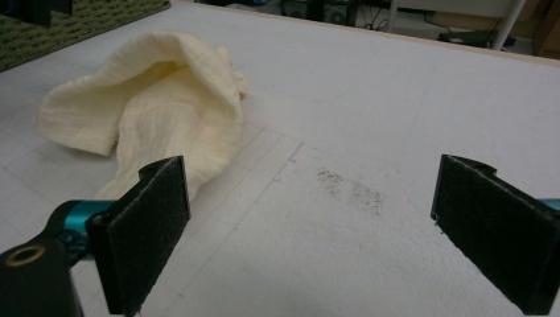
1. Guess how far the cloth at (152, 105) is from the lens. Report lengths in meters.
0.196 meters.
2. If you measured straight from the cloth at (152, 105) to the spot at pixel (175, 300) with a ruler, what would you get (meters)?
0.124 meters.
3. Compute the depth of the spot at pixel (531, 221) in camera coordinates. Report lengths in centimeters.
6.1 centimeters.
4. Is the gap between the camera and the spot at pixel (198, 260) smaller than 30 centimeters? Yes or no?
Yes.
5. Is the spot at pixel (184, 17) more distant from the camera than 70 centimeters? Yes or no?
No.
